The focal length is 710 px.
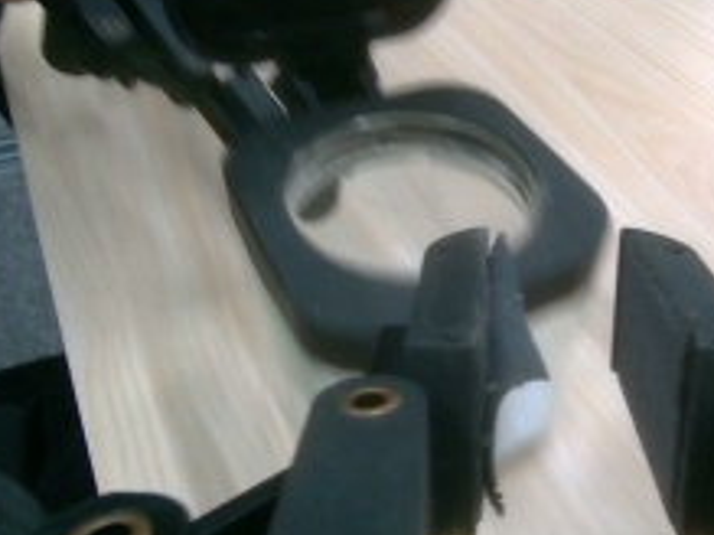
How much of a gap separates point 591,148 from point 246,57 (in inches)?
7.15

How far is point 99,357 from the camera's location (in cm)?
23.7

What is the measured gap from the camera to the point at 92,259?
267mm

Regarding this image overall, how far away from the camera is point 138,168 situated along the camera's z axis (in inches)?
11.82

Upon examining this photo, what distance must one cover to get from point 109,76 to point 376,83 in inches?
3.07

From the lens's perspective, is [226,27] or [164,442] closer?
[226,27]

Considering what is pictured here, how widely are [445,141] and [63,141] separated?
0.637 feet

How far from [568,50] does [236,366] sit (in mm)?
246

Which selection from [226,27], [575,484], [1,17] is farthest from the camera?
[1,17]

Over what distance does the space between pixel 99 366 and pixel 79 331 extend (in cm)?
1.8

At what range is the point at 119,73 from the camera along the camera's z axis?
20.7 cm

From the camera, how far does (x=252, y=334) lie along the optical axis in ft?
0.786

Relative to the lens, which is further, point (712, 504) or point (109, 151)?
point (109, 151)

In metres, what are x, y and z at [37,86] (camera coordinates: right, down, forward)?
(-0.139, -0.081, 0.341)

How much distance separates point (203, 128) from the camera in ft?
1.036

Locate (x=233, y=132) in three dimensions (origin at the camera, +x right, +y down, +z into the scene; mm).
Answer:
(-34, -38, 207)

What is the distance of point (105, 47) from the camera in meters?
0.199

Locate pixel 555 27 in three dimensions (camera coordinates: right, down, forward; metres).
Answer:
(0.110, -0.134, 0.377)

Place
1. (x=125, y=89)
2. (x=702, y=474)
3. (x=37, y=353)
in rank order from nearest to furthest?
1. (x=702, y=474)
2. (x=125, y=89)
3. (x=37, y=353)

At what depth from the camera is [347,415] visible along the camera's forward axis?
69 millimetres

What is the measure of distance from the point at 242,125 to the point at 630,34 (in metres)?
0.265

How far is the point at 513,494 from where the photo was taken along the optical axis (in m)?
0.196

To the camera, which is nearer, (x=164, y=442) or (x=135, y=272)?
(x=164, y=442)
